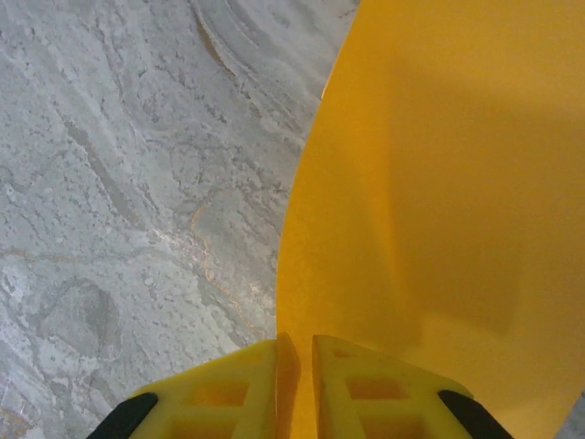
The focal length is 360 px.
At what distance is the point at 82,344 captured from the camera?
0.13 m

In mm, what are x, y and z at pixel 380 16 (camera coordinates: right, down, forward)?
(24, -57, 99)

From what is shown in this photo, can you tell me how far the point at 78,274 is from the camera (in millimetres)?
130

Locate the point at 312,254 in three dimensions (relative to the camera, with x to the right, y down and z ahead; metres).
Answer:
(0.006, 0.011, 0.111)

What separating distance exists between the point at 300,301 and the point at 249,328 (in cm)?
2.0

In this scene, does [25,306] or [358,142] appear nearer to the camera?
[358,142]

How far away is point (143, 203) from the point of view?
0.12 m

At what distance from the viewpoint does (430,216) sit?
10.4 centimetres

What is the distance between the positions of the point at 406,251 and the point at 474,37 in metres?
0.06

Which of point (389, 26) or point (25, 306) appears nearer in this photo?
point (389, 26)

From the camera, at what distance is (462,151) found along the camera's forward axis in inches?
3.96

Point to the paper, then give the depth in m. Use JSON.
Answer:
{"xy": [439, 183], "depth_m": 0.103}

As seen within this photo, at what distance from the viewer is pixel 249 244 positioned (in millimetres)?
115

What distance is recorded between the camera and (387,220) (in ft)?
0.35

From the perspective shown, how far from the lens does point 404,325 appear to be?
0.360 feet

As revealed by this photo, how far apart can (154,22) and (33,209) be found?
0.08 m

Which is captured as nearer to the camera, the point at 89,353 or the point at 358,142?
the point at 358,142
